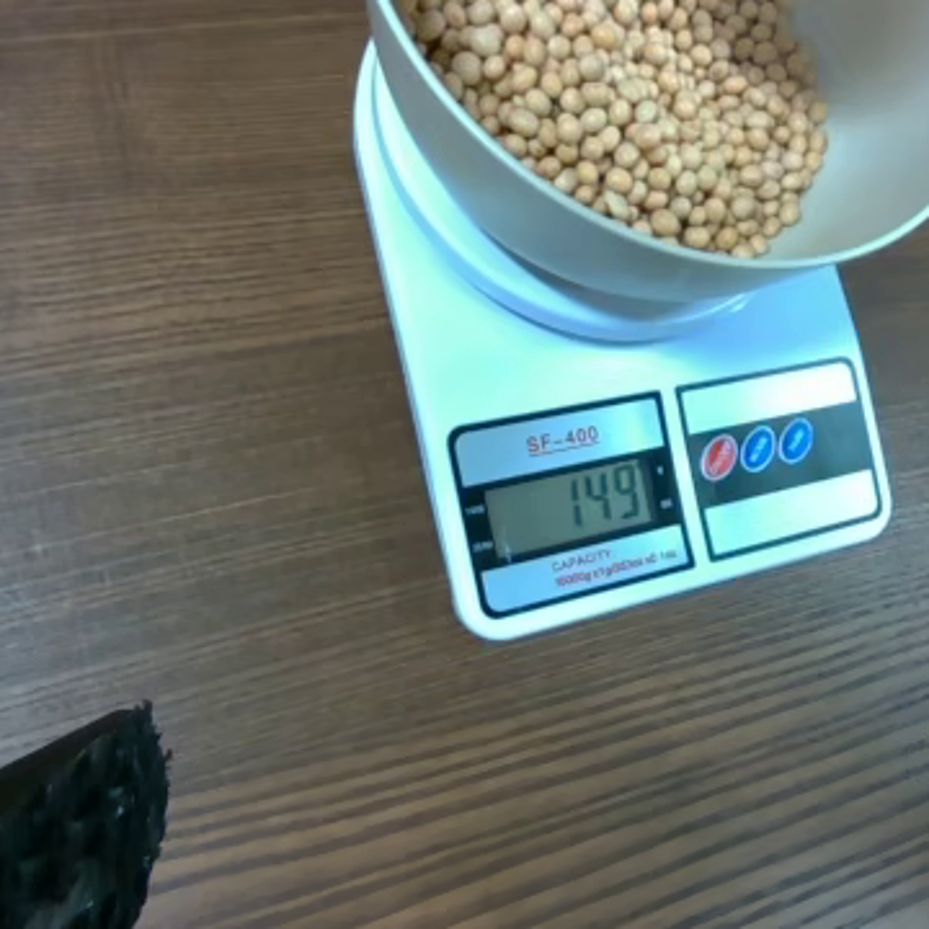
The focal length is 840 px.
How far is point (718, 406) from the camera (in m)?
0.266
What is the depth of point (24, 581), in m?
0.219
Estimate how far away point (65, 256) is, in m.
0.238
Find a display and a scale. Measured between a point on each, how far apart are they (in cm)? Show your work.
Display: pixel (556, 512), depth ≈ 24.6 cm
Scale: pixel (654, 463), depth ≈ 25.7 cm
Difference across the image ≈ 3.3 cm
Depth difference = 25.7 - 24.6 = 1.1 cm
Distance = √(difference across the image² + depth difference²) = √(3.3² + 1.1²) = 3.5 cm
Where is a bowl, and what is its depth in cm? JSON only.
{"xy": [907, 52], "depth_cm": 23.8}
